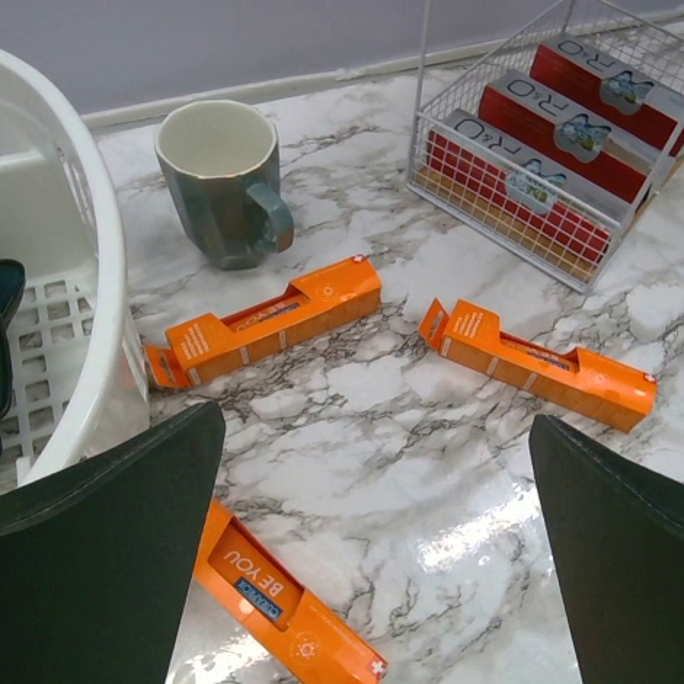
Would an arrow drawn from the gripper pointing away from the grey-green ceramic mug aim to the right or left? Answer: Right
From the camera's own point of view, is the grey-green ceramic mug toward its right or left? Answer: Left
